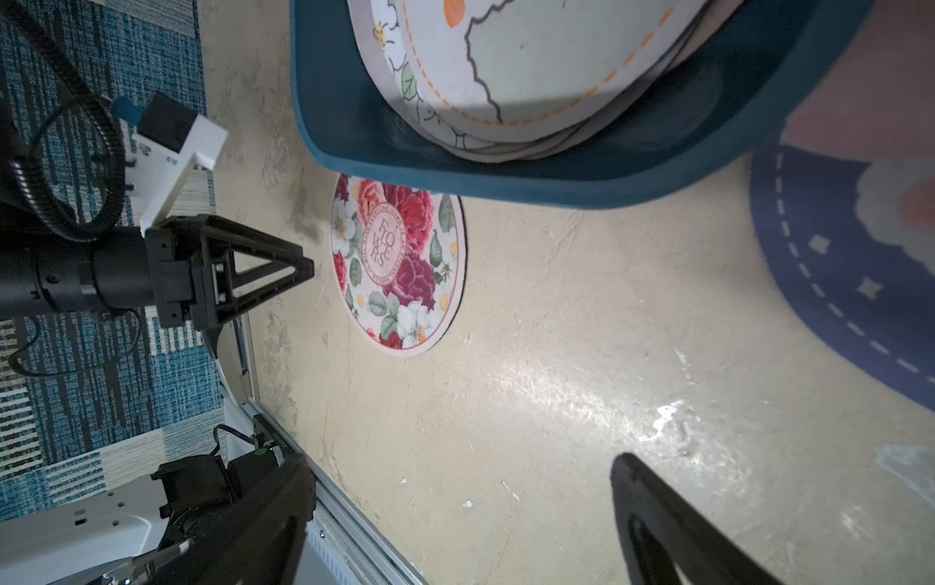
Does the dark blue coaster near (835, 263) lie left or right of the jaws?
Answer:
right
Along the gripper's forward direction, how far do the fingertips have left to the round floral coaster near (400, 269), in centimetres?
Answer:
19.7
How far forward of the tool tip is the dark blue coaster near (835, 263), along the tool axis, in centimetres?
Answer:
4.9
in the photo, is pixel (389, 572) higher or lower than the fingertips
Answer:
lower
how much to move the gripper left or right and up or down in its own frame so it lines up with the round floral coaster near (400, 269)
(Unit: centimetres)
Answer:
left: 5.5 and down: 2.3
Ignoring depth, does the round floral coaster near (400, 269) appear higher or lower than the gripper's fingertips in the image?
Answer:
higher
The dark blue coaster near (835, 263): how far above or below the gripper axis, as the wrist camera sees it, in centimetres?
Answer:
up: 4.3
